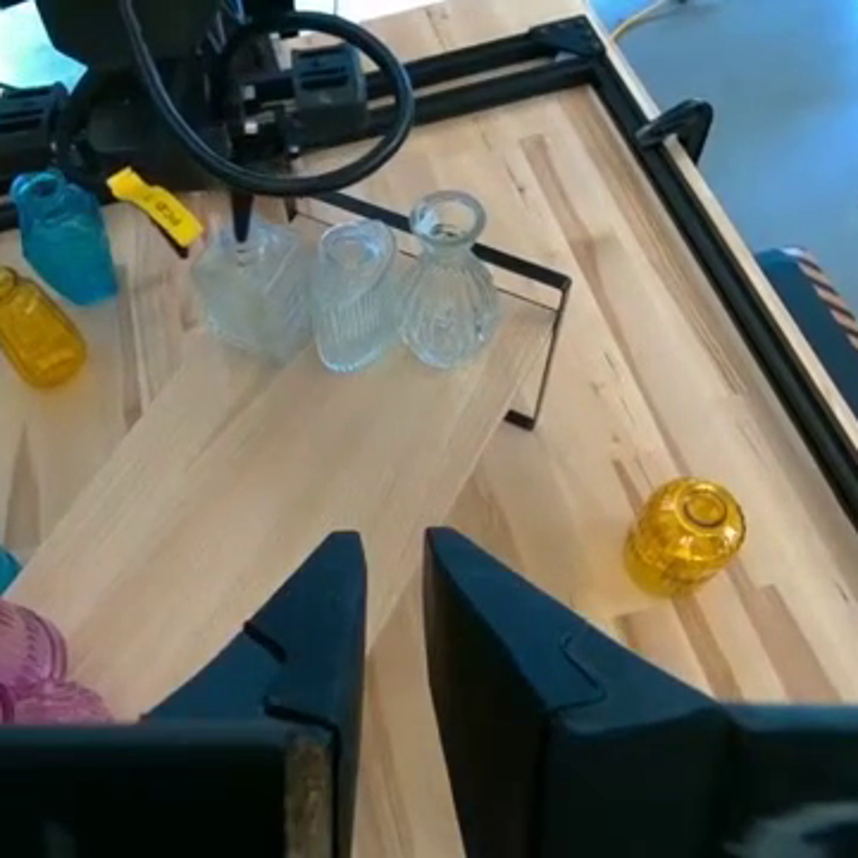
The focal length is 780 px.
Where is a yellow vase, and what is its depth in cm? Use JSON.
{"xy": [687, 535], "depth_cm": 46.8}
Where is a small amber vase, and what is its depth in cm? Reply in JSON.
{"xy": [41, 342], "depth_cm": 65.3}
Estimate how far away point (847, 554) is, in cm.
53.4
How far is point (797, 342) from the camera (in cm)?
60.1
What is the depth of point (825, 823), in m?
0.036
